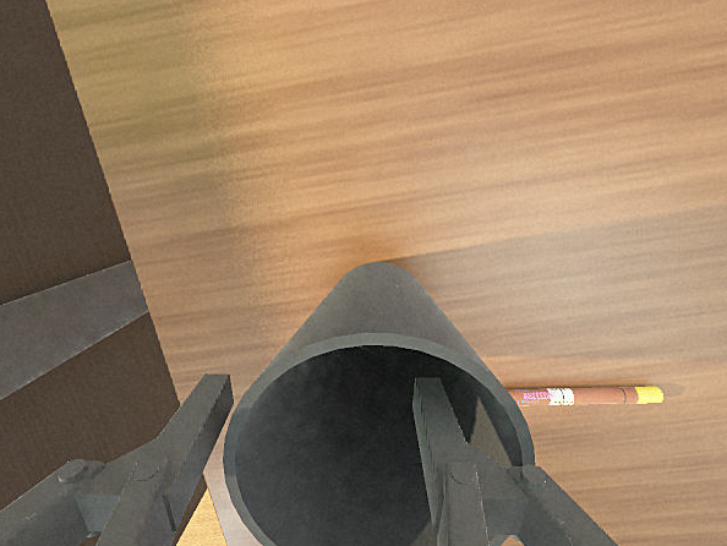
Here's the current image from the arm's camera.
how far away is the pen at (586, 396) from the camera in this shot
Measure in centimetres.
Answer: It's 19.8 cm away.
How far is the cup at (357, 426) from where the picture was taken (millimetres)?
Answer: It's roughly 149 mm from the lens.
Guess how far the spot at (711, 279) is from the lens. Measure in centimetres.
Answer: The camera is 18.6 cm from the spot at (711, 279).
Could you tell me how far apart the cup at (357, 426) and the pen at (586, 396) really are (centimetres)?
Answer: Somewhere around 13.5 cm.
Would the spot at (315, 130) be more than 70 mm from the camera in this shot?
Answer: yep
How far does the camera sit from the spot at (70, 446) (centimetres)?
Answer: Close to 46.9 cm.
